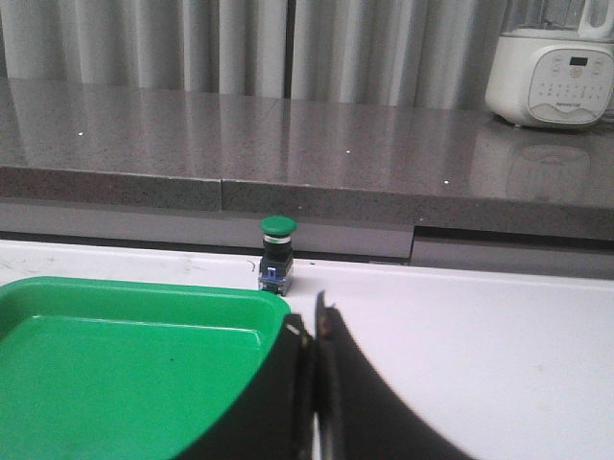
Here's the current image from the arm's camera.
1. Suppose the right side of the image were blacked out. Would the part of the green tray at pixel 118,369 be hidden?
no
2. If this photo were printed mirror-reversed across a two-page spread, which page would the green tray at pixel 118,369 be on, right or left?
right
